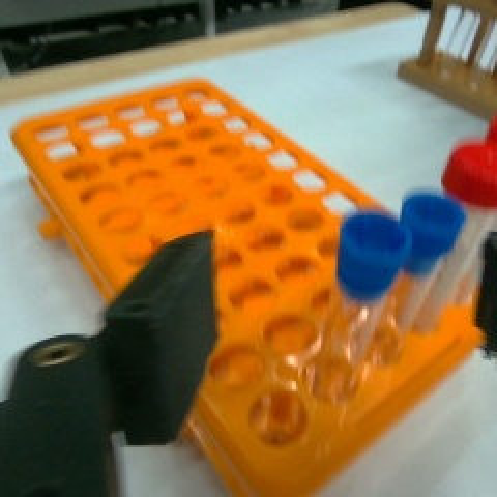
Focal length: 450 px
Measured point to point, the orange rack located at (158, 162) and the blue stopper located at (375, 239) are 16 cm apart.
